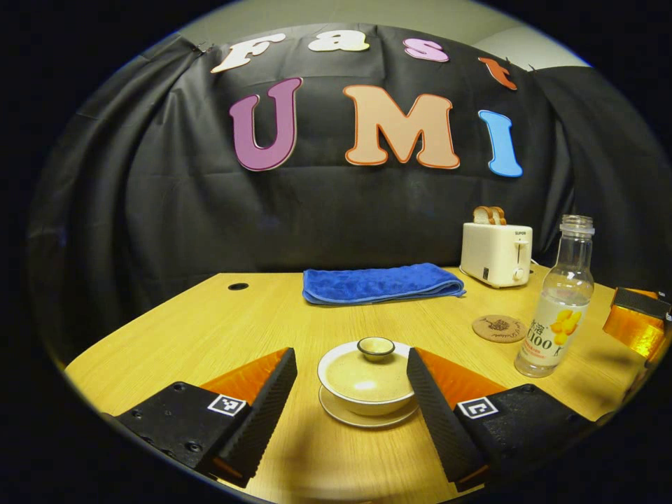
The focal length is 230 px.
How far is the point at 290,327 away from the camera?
335mm

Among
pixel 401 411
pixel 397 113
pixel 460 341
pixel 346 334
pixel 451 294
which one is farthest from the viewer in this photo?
pixel 397 113

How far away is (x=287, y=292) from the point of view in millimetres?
512

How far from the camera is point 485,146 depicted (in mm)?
528

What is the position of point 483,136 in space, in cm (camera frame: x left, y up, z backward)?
(-46.8, 43.7, -52.0)

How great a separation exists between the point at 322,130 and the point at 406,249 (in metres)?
0.462

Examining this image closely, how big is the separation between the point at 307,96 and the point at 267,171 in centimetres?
29.4

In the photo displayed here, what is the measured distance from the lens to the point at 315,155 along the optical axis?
0.569 metres

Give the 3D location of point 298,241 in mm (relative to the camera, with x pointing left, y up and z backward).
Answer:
(109, 36, -645)

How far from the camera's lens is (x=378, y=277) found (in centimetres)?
49.2

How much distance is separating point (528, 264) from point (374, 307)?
0.388 meters

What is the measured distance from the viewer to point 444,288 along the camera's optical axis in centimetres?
43.4

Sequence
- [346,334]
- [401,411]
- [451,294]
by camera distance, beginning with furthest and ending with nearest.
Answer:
[451,294], [346,334], [401,411]

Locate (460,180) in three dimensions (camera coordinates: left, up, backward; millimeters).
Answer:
(-365, 245, -564)

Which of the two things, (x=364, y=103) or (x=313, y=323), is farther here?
(x=364, y=103)

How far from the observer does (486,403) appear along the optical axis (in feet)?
0.178

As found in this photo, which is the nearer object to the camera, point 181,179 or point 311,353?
point 311,353

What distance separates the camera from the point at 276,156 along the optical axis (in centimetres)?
55.9

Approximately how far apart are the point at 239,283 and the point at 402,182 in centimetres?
56.0

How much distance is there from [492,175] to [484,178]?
1.41 inches

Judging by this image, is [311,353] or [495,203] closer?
[311,353]

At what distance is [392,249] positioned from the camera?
2.084ft

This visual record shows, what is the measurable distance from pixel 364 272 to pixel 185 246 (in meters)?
0.564
